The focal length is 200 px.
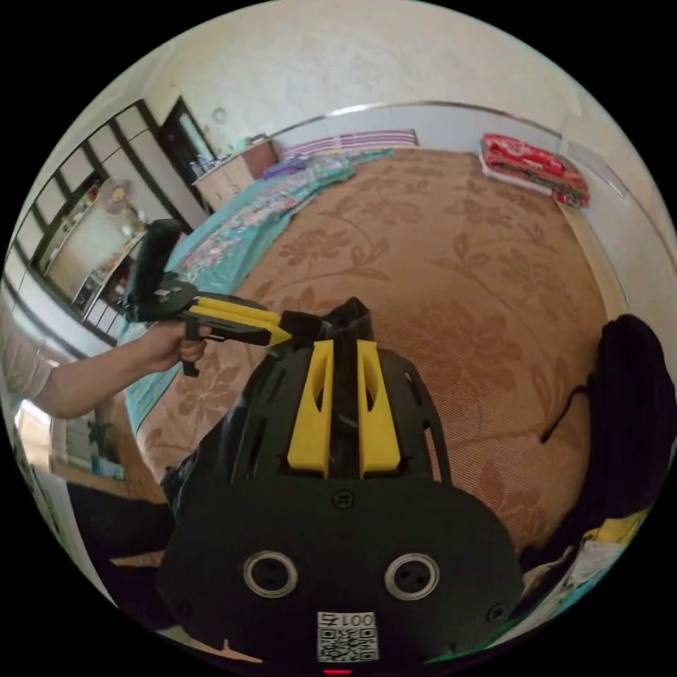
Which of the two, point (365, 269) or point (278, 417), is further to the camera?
point (365, 269)

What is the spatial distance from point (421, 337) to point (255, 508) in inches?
9.71

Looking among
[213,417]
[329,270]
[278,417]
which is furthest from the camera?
[329,270]

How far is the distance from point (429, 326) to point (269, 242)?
17.83 inches

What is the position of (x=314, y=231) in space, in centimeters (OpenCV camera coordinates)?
(-6.5, -27.9, 44.0)

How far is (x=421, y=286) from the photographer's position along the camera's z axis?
0.281 m

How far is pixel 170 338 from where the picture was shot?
16.0 centimetres

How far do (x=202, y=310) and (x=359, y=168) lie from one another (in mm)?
899

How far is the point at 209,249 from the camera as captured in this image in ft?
1.952

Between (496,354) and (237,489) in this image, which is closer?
(237,489)

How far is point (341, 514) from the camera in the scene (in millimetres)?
41

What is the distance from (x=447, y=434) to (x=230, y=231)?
868 millimetres

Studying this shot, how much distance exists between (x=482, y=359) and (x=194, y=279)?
29.12 inches

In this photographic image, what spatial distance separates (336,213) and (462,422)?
21.19 inches

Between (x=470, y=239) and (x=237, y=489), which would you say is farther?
(x=470, y=239)

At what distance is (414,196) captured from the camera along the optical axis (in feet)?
1.396

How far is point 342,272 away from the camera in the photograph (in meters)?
0.342

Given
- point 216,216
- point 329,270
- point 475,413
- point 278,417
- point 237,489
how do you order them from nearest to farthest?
1. point 237,489
2. point 278,417
3. point 475,413
4. point 329,270
5. point 216,216

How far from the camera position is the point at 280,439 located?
0.064 m

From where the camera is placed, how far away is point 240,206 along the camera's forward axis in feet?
2.630

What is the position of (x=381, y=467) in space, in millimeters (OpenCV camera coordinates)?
(14, 41, 58)

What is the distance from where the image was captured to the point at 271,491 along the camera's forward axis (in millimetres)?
45

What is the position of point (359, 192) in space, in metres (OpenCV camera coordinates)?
(0.058, -0.474, 0.508)
